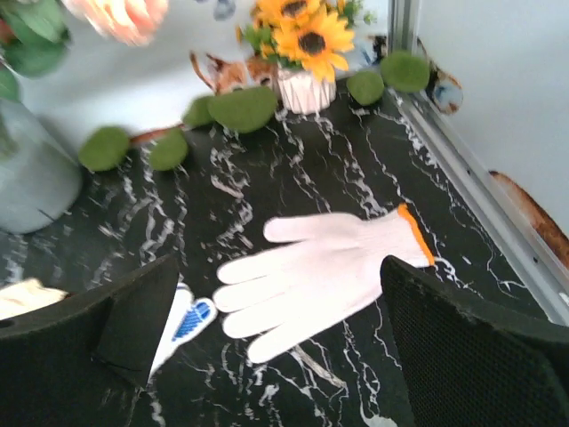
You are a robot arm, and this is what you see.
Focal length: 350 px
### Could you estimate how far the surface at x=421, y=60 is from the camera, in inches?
~20.7 in.

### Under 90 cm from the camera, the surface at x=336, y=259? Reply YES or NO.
YES.

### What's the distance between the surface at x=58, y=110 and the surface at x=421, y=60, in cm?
~55.7 cm.

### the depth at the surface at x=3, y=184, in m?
~0.443 m.

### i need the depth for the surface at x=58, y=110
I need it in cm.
~52.2 cm.

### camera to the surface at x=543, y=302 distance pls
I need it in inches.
~13.0 in.

